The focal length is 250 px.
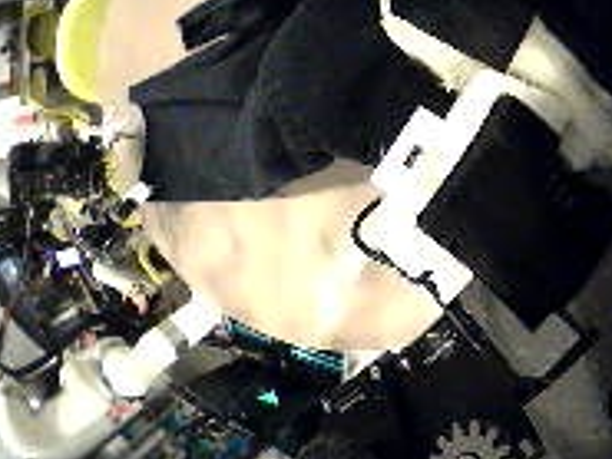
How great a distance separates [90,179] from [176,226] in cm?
19.8

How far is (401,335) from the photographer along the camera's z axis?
305 mm

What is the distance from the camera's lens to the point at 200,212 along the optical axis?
0.41 metres

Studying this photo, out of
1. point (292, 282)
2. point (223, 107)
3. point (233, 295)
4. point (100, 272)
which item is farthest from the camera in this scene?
point (100, 272)

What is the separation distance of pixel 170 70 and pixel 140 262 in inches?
67.44

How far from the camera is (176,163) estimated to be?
38.0 cm

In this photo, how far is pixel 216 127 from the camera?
30.2 cm

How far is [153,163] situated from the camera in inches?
16.39

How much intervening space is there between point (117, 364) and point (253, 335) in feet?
1.10

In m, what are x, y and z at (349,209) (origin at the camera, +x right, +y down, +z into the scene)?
(0.048, -0.022, 0.273)

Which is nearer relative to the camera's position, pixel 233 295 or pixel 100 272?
pixel 233 295

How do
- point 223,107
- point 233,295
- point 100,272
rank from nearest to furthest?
point 223,107 → point 233,295 → point 100,272

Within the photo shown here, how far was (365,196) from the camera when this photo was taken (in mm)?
257

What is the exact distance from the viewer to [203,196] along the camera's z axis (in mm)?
381

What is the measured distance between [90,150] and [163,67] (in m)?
0.18

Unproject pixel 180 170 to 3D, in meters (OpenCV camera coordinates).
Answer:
(-0.211, -0.099, 0.383)

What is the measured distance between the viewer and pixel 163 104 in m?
0.33

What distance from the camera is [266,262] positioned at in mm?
375

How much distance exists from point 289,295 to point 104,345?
1.550 feet

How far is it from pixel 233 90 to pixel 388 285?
0.30m

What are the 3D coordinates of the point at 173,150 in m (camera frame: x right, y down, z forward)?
(-0.220, -0.131, 0.370)

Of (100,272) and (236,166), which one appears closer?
(236,166)
